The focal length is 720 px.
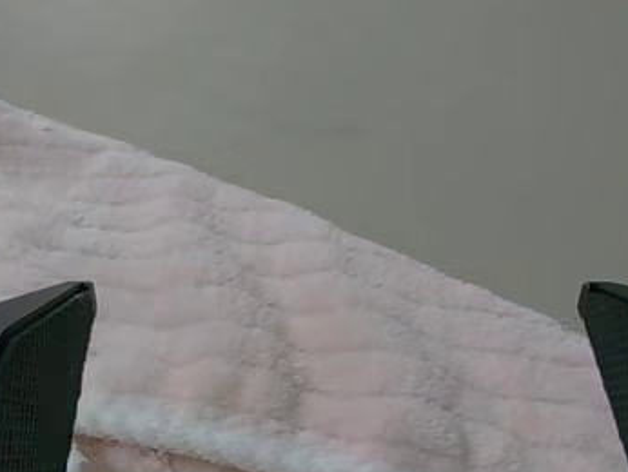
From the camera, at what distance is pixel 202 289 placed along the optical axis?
196 mm

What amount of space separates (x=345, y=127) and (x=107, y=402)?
0.471ft

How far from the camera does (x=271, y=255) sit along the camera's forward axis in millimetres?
211

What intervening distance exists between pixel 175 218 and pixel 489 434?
11.1cm

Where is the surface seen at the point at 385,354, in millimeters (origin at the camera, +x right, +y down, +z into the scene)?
(18, 30, 183)

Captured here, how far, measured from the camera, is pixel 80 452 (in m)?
0.16

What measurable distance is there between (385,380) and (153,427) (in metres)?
0.06

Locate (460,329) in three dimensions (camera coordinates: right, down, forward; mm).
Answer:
(39, 25, 194)

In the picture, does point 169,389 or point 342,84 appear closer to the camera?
point 169,389

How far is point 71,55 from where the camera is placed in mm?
296

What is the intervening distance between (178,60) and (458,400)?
0.624 feet

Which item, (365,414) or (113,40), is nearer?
(365,414)

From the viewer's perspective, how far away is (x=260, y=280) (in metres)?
0.20

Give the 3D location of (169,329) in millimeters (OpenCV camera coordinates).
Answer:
(-37, 24, 183)

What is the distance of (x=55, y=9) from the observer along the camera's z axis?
1.071 feet

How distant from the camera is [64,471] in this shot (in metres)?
0.09

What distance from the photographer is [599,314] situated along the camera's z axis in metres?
0.10

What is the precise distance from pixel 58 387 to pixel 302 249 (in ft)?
0.43

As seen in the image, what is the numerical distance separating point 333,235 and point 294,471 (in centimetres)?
8.4

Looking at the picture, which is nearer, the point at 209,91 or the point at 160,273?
the point at 160,273

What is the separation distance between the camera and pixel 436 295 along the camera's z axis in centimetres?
20.3
